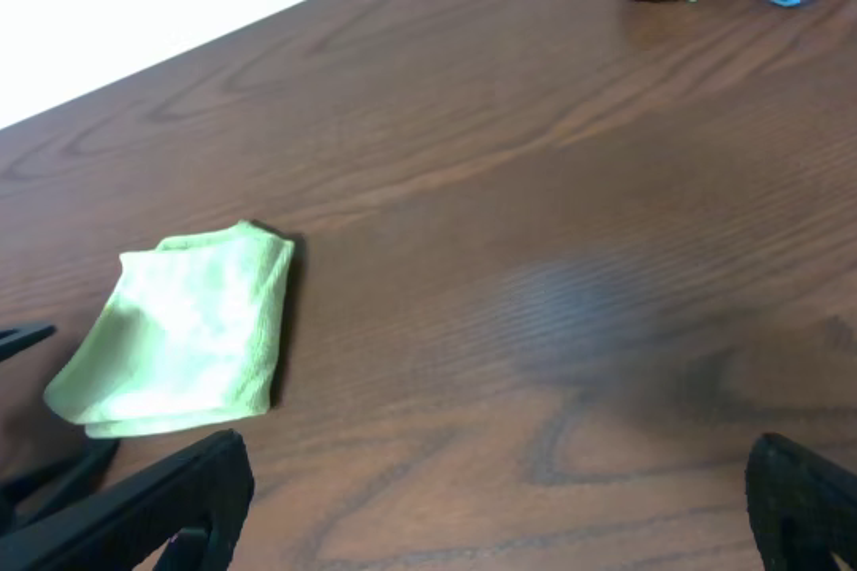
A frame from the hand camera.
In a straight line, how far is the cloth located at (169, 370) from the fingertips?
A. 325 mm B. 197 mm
A.
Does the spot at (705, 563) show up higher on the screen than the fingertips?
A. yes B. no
B.
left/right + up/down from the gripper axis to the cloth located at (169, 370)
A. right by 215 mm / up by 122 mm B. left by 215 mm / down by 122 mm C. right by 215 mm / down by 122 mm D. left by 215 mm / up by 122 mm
B.
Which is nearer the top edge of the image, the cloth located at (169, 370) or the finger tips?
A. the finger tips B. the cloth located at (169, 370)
B.
